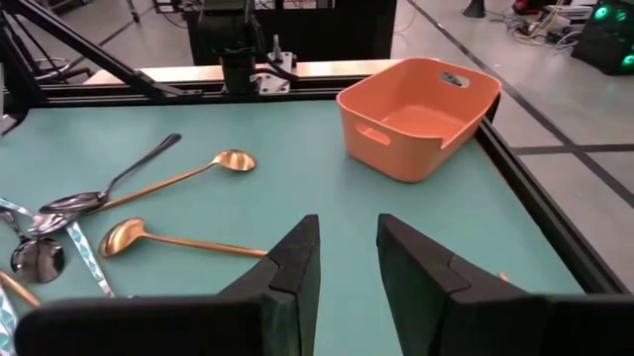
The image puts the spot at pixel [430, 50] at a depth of 2.763 meters.
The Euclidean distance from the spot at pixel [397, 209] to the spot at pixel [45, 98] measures 0.616 meters.
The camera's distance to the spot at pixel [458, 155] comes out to 0.430 meters.
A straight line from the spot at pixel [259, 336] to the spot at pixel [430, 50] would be 3.106 meters long.
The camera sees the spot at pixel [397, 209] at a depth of 0.363 meters.
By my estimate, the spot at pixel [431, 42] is 2.932 meters from the camera.
